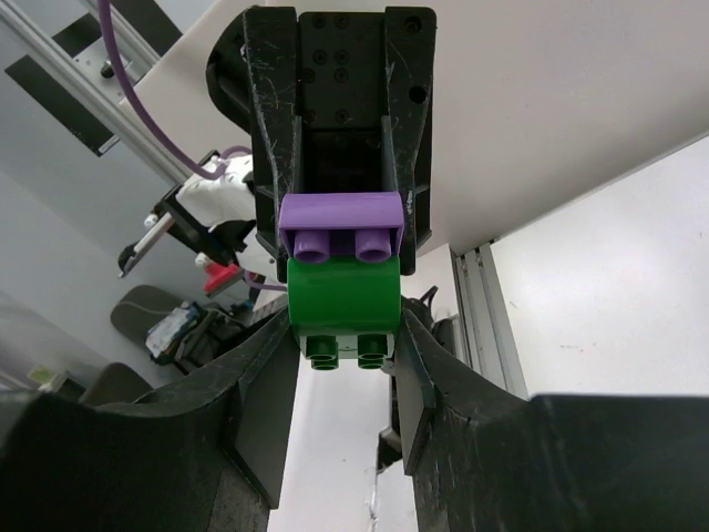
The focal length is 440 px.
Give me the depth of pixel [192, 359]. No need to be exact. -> 256 centimetres.
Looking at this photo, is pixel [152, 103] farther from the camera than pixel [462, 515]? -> Yes.
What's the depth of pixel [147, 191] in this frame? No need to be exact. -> 243 centimetres.
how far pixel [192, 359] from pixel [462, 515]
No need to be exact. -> 275 centimetres.
